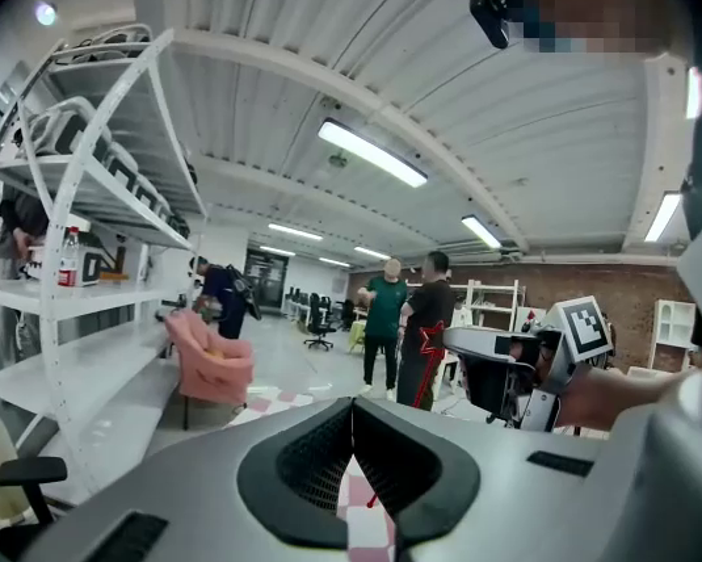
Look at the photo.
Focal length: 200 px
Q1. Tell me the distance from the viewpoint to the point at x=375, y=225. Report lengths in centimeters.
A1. About 397 cm.

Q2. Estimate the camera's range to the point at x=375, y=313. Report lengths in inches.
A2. About 89 in.

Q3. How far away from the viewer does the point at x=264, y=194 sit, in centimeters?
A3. About 371 cm.

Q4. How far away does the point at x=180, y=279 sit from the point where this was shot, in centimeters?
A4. About 427 cm.

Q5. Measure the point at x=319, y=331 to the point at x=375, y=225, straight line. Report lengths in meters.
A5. About 2.49 m.

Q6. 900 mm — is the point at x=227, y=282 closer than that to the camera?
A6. No.

